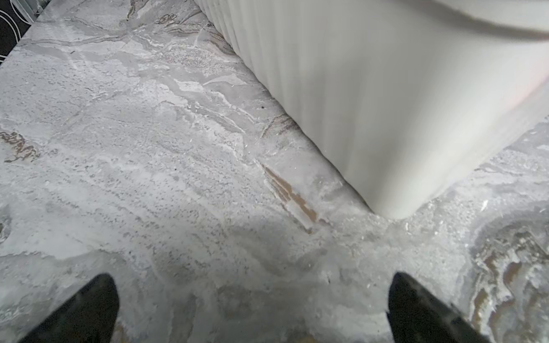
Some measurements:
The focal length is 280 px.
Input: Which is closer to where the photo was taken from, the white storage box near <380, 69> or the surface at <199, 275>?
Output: the white storage box near <380, 69>
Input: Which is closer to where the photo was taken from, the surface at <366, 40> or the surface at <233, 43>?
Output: the surface at <366, 40>
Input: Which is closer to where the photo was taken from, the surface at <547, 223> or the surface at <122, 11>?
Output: the surface at <547, 223>
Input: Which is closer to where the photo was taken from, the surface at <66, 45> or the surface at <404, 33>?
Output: the surface at <404, 33>
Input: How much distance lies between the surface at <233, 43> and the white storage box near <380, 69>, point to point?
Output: 16.3 cm
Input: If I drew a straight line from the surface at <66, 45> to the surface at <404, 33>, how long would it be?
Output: 33.7 cm
